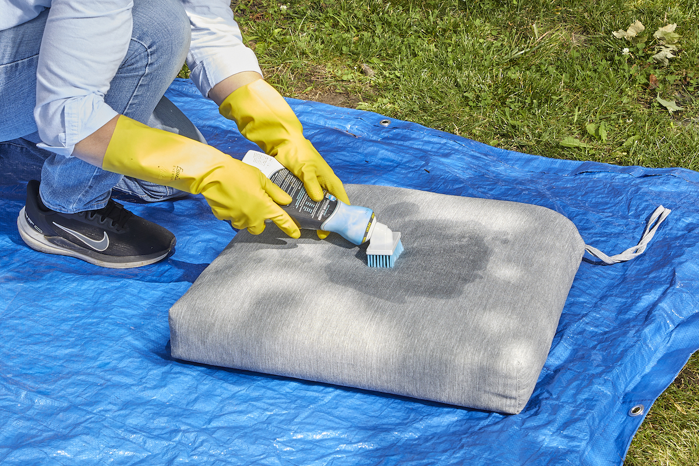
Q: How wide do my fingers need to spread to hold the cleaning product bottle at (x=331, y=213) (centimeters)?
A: 5.3 centimeters
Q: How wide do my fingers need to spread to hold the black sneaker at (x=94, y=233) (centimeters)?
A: 11.5 centimeters
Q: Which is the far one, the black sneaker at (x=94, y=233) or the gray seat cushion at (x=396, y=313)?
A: the black sneaker
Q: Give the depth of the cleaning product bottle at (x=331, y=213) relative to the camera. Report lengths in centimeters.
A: 139.7 centimeters
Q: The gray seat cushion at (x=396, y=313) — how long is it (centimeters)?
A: 60.3 centimeters
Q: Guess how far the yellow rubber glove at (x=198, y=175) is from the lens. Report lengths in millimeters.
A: 1344 millimeters
